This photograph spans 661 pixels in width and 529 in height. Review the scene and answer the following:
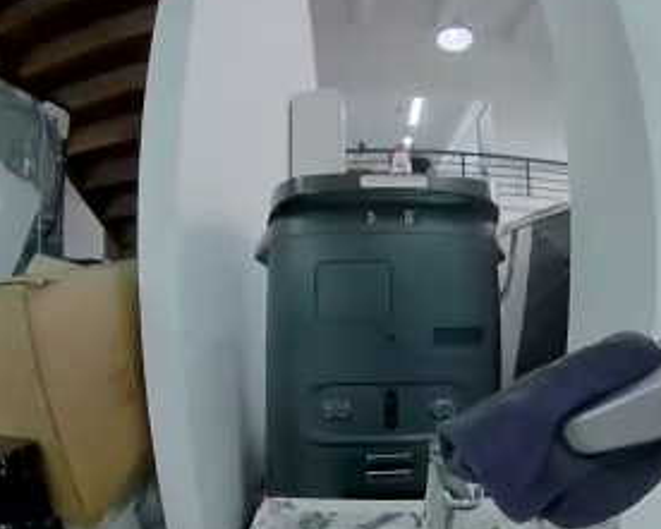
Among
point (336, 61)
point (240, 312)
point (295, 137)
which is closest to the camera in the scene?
point (240, 312)

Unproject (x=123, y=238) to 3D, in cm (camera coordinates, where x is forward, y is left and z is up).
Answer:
(250.8, 150.0, 24.9)

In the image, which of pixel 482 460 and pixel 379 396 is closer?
pixel 482 460

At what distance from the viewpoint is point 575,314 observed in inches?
24.08

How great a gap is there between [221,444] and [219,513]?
17.2 cm

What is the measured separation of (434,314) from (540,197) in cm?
580.0

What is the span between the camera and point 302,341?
0.74 meters

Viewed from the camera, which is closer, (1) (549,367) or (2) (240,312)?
(1) (549,367)

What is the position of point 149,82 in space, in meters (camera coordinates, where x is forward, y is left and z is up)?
(0.747, 0.384, 0.412)

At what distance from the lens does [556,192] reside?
5455 mm

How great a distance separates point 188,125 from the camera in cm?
75.2

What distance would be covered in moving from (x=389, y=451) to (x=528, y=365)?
514 mm

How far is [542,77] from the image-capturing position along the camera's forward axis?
486.4 cm

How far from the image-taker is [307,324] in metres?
0.74

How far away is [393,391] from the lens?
70.5cm

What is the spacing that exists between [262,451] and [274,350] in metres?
0.47

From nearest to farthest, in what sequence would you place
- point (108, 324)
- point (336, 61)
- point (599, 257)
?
1. point (599, 257)
2. point (108, 324)
3. point (336, 61)

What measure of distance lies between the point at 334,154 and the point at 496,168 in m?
4.55

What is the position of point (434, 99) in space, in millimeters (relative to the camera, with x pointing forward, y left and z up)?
(5138, -1450, 2417)

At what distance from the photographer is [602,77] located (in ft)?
1.74

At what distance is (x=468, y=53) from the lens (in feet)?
15.96

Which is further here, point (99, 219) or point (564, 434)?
point (99, 219)

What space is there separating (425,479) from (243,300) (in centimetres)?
68.3
